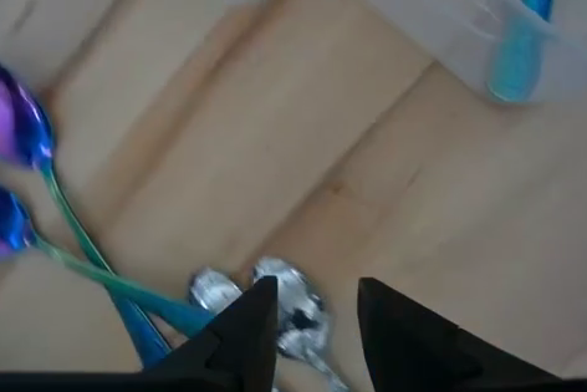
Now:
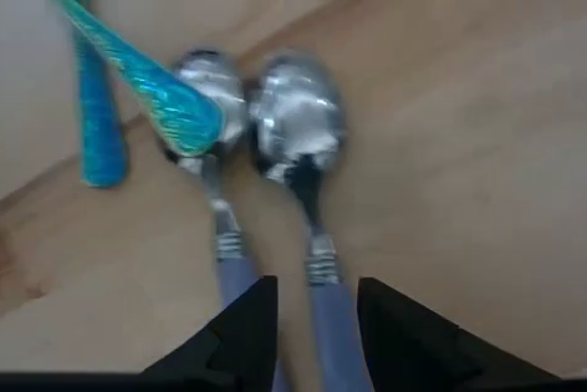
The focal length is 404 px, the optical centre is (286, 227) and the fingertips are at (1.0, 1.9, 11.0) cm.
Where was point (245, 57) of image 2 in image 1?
[240, 271]
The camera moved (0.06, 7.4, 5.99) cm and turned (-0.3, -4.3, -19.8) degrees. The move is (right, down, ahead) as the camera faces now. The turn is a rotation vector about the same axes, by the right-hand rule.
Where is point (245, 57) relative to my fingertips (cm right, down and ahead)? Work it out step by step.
Match in image 1: (240, 271)
Lens distortion: small
Corrected for the turn = (240, 271) rotated by (0.3, 4.3, 19.8) degrees = (258, 256)
Parallax in y = 256 - 57 = 199 px
Pixels from centre = 256 - 227 = 29 px
Depth = (focal length × move down - pixels from centre × move ahead) / parallax = (404 × 7.4 - 29 × 5.99) / 199 = (2989.6 - 173.71) / 199 = 2815.89 / 199 = 14.2 cm
Right of the camera = (x - centre x) × depth / focal length = (245 - 286) × 14.2 / 404 = -1.4 cm
Down from the camera = (y - centre y) × depth / focal length = (57 - 227) × 14.2 / 404 = -6.0 cm
Offset = (right, down, depth) - fingertips = (-1.4, -6.0, 14.2) - (1.0, 1.9, 11.0) = (-2.4, -7.9, 3.2) cm
Between the fingers? no
